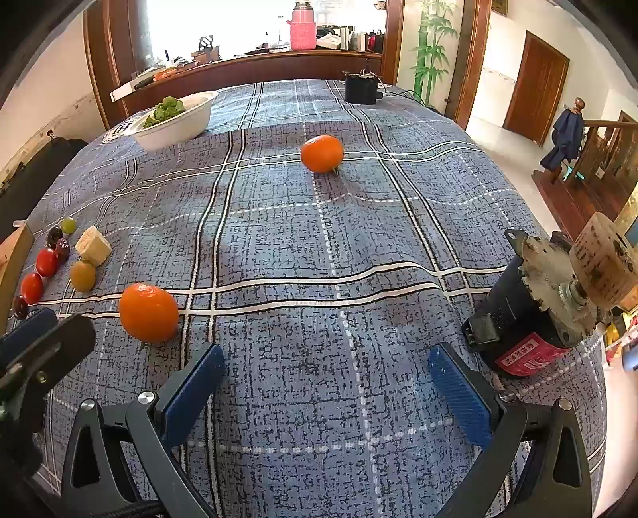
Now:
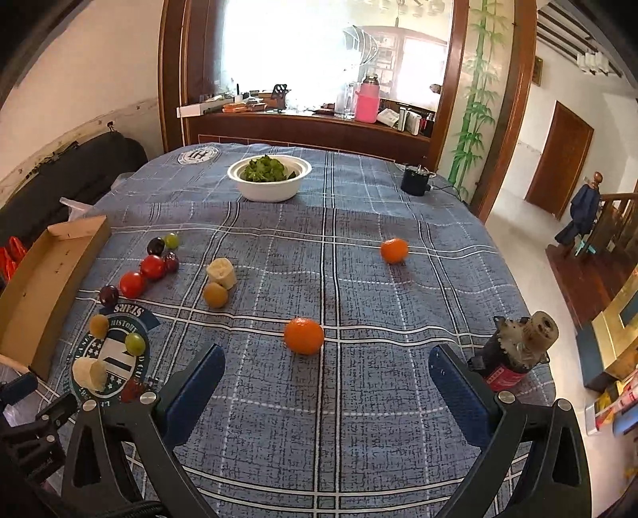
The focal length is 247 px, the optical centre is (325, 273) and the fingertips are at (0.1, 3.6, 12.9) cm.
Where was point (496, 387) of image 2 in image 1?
[520, 370]
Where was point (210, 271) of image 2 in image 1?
[78, 247]
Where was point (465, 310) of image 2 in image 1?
[449, 229]
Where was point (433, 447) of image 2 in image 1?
[397, 503]
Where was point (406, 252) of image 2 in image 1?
[341, 156]
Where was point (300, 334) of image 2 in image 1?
[132, 311]
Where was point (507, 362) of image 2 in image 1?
[547, 332]
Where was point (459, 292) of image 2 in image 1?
[433, 202]
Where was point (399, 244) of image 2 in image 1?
[327, 143]
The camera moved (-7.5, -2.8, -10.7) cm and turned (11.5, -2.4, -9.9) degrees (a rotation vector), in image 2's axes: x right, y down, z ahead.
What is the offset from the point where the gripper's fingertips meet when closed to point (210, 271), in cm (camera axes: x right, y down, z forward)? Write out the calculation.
Match in image 1: (78, 247)
Lens distortion: too large to triangulate
Depth ≈ 24.8 cm
Right of the camera ≈ -12.5 cm
Down from the camera ≈ -0.3 cm
From the fingertips = (right, down, depth) − fingertips = (-12.5, -0.3, 24.8) − (0.1, 3.6, 12.9) = (-12.6, -3.9, 11.9) cm
Between the fingers? no
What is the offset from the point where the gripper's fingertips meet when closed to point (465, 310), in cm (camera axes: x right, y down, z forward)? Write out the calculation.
Match in image 1: (449, 229)
Lens distortion: too large to triangulate
Depth ≈ 26.6 cm
Right of the camera ≈ 17.3 cm
Down from the camera ≈ 4.5 cm
From the fingertips = (right, down, depth) − fingertips = (17.3, 4.5, 26.6) − (0.1, 3.6, 12.9) = (17.2, 0.9, 13.7) cm
Between the fingers? no
